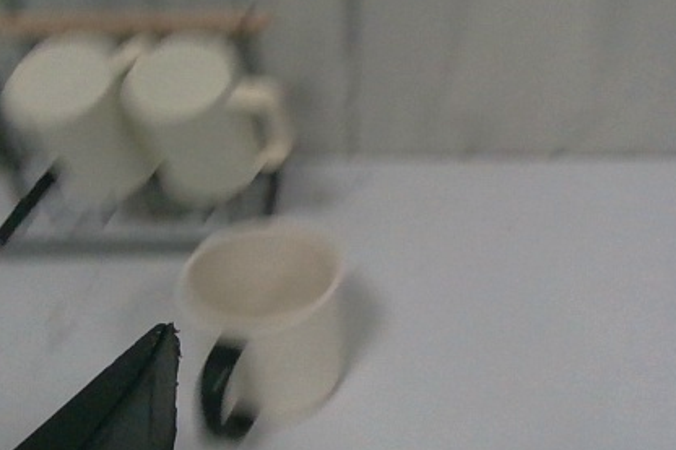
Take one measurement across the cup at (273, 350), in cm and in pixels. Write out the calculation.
Physical span ≈ 12.5 cm
Edge pixels: (247, 222), (288, 420)
Span in the image = √((288 − 247)² + (420 − 222)²) = 202 px
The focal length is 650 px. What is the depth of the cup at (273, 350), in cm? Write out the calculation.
Distance = focal length × physical span ÷ span in the image = 650 × 12.5 ÷ 202 = 40.2 cm
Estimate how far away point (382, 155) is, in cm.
64.3
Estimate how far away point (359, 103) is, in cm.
59.9
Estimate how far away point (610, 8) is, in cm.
53.5
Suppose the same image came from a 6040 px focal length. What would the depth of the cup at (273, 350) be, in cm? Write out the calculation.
Distance = focal length × physical span ÷ span in the image = 6040 × 12.5 ÷ 202 = 373.8 cm
